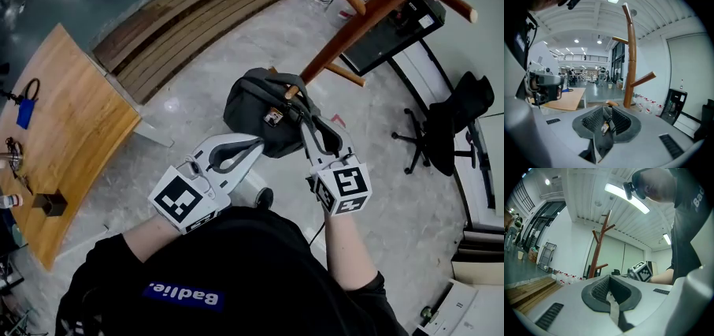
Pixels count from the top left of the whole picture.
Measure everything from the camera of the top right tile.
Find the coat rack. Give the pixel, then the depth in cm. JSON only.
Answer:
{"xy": [629, 65], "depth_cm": 16.6}

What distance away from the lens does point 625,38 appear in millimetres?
1520

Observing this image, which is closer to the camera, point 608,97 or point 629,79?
point 629,79

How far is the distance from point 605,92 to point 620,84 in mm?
1244

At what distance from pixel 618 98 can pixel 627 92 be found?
207.6cm

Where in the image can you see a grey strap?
[602, 137]

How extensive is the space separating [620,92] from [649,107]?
5.397 feet

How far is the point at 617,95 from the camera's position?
7.560ft

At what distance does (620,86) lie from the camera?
127.97 inches

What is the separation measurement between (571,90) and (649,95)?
96.24 inches

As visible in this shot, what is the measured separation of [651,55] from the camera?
1.34 metres

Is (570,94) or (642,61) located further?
(642,61)

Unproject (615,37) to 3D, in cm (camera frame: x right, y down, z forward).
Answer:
(2.9, -20.5, 17.7)

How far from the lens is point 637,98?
6.026 ft

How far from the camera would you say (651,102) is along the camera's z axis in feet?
4.07

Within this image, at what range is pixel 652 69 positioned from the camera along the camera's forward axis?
4.547 feet

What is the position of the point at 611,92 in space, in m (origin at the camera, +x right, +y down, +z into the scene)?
(0.171, 0.529, 2.705)

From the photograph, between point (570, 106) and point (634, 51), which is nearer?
point (634, 51)

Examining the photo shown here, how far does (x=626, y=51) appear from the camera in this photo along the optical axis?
8.836ft
